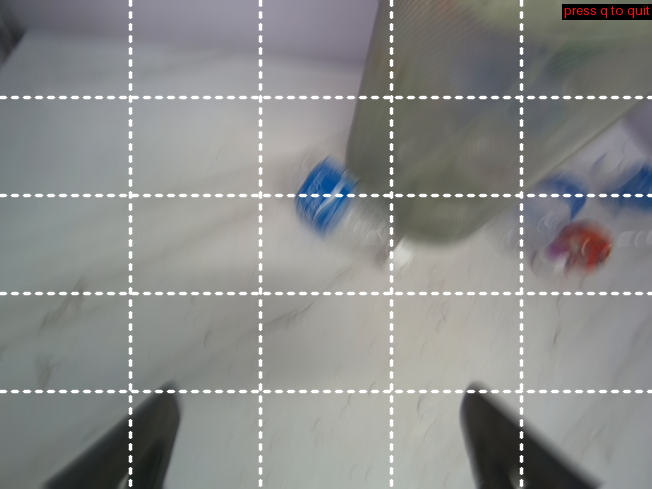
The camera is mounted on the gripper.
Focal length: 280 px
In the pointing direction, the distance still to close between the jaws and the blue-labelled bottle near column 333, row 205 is 22.1cm.
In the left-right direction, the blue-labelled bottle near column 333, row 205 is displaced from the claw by 1.5cm to the right.
